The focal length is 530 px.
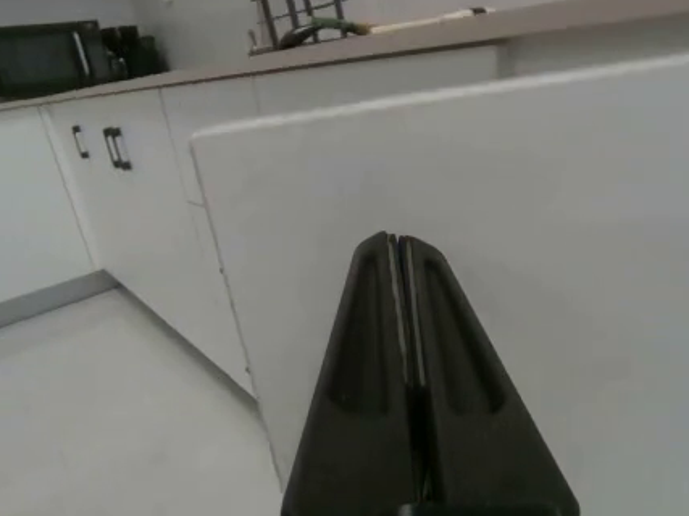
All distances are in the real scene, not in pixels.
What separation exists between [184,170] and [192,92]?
0.654 ft

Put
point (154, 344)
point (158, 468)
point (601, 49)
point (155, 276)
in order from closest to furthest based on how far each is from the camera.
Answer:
point (601, 49) < point (158, 468) < point (155, 276) < point (154, 344)

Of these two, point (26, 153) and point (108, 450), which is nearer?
point (108, 450)

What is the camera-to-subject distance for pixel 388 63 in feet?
1.481

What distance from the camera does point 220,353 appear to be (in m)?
1.173

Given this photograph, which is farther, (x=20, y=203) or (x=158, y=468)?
(x=20, y=203)

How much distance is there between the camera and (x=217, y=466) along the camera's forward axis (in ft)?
3.738

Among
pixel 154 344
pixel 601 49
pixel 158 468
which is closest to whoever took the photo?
pixel 601 49

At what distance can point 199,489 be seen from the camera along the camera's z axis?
3.552 ft

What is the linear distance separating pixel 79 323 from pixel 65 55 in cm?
101.3

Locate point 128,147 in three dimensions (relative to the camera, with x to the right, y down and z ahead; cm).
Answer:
(-50.4, -25.8, 126.1)

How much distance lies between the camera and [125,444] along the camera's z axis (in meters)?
1.273

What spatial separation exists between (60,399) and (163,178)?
0.825 meters

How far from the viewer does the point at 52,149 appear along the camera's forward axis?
194.3cm

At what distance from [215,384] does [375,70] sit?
3.879ft

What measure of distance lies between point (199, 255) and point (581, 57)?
34.87 inches

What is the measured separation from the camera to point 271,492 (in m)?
1.039

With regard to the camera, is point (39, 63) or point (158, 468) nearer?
point (158, 468)

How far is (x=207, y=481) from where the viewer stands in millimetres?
1100

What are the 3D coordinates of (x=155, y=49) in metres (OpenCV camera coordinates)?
(-0.815, -0.905, 2.338)

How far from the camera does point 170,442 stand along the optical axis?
4.101 ft

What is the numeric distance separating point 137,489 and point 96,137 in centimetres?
92.2

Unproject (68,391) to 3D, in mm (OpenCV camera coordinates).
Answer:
(-811, 395, 1573)
